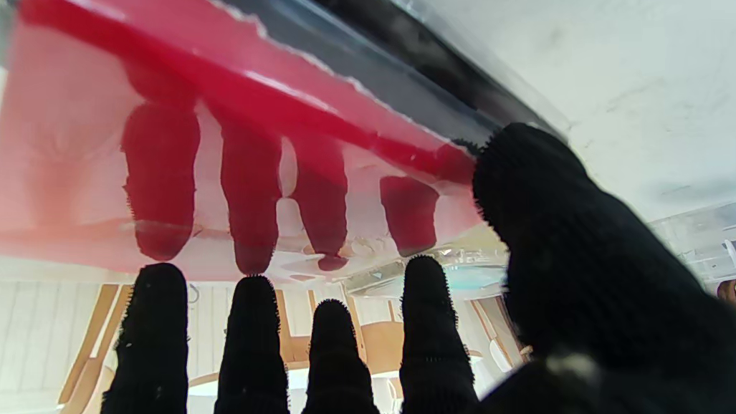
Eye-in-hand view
1. Can you tell how far point (x=714, y=6) is from the camera in centimeters? Digits only.
14.3
2. How far do you reckon point (x=544, y=251) is from point (x=610, y=202) in centimeters? Digits only.
1.4
3. Depth estimate for point (x=677, y=147), please. Give it in centimeters. Digits only.
26.5
4. Of point (x=405, y=9) and point (x=544, y=251), which one is farther from the camera?
point (x=405, y=9)
5. How much farther from the camera is point (x=656, y=143) than point (x=486, y=180) in centimeters? Digits only.
17.3
6. I want to know how far point (x=677, y=147) is from point (x=656, y=143). Give it in centimeters. Digits only.
2.4
